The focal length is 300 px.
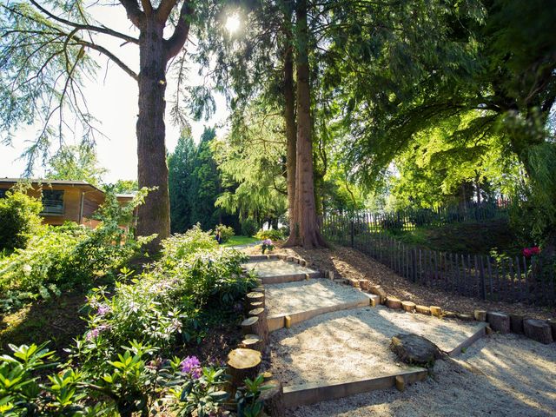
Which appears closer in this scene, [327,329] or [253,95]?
[327,329]

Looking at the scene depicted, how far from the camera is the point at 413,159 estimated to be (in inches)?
578

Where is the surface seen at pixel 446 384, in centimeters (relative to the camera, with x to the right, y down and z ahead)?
(174, 182, 308)

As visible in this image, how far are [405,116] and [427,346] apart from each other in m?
9.11

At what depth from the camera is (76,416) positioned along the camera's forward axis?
1513 millimetres

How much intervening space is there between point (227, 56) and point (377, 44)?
12.2 feet

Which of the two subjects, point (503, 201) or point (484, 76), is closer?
point (484, 76)

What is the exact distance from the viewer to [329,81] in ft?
32.6

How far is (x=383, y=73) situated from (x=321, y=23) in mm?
2047

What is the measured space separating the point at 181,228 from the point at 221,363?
37.0 metres

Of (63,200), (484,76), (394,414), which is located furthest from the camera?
(63,200)

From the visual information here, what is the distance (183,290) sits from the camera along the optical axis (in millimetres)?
3746

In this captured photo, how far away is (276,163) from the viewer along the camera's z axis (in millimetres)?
12859

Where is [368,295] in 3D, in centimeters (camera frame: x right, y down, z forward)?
(165, 159, 542)

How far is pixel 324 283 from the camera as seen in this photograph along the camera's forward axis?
6.09 meters

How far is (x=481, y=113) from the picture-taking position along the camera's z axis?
12.9m

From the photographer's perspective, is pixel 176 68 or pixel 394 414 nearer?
pixel 394 414

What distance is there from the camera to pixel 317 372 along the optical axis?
3.01 metres

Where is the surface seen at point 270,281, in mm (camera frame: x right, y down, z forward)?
(-146, 1438, 5906)

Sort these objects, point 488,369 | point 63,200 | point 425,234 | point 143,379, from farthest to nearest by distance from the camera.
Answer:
point 63,200 > point 425,234 > point 488,369 > point 143,379

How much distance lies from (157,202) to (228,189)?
97.5ft

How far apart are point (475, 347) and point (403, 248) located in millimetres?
4112

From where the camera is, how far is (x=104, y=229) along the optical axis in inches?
175
